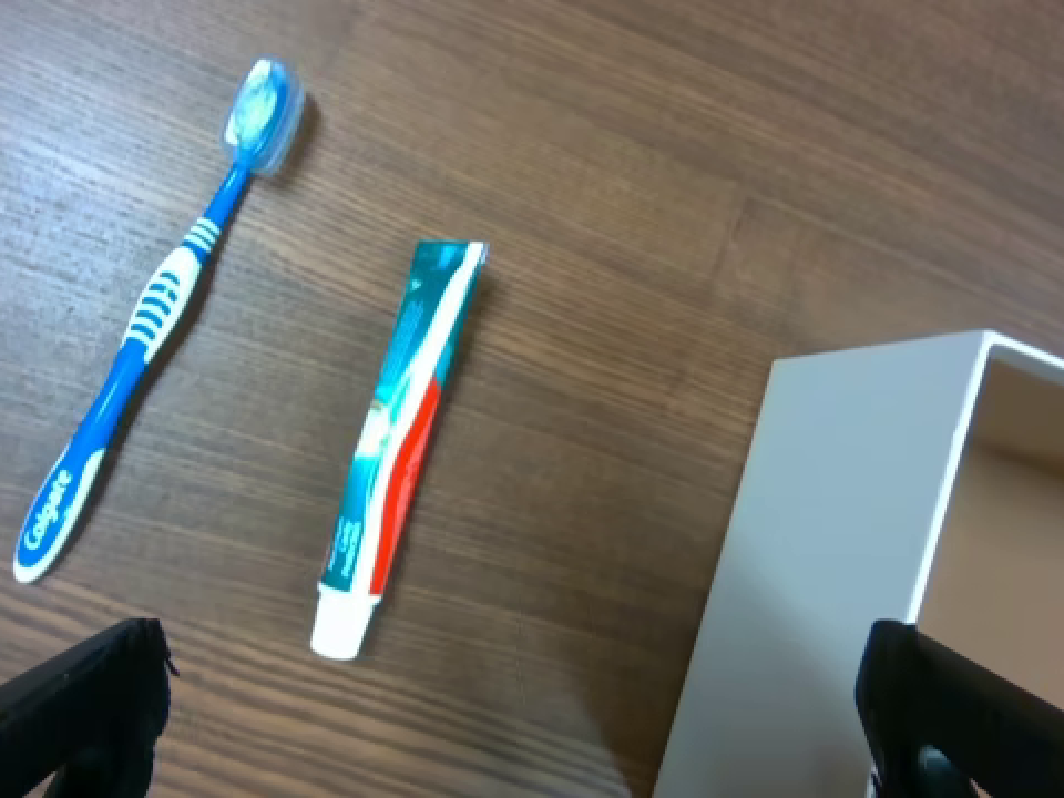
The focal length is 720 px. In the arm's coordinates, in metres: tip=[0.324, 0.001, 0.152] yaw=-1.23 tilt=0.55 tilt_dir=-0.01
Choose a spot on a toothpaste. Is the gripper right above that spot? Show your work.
Toothpaste: pixel (386, 466)
Where the gripper would land: (419, 521)
Offset right in the picture: about -0.013 m
Offset up in the picture: about 0.020 m
Picture right, in the arm's axes = (cos(yaw), sin(yaw)) = (cos(-1.23), sin(-1.23)) = (0.334, -0.942)
Picture up, in the arm's axes = (-sin(yaw), cos(yaw)) = (0.942, 0.334)
Move = offset right * picture right + offset up * picture up = -0.013 * (0.334, -0.942) + 0.020 * (0.942, 0.334) = (0.014, 0.019) m
Target = tip + move = (0.324, 0.001) + (0.014, 0.019) = (0.338, 0.020) m
Distance to move = sqrt(0.014^2 + 0.019^2) = 0.024 m
Lined up (within 0.02 m)? 0.024 >= 0.02, so no
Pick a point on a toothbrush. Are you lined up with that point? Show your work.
Toothbrush: pixel (267, 107)
Where the gripper would land: (419, 521)
Offset right in the picture: about -0.052 m
Offset up in the picture: about 0.134 m
Picture right, in the arm's axes = (cos(yaw), sin(yaw)) = (cos(-1.23), sin(-1.23)) = (0.334, -0.942)
Picture up, in the arm's axes = (-sin(yaw), cos(yaw)) = (0.942, 0.334)
Move = offset right * picture right + offset up * picture up = -0.052 * (0.334, -0.942) + 0.134 * (0.942, 0.334) = (0.109, 0.094) m
Target = tip + move = (0.324, 0.001) + (0.109, 0.094) = (0.433, 0.095) m
Distance to move = sqrt(0.109^2 + 0.094^2) = 0.144 m
Lined up (within 0.02 m)? 0.144 >= 0.02, so no
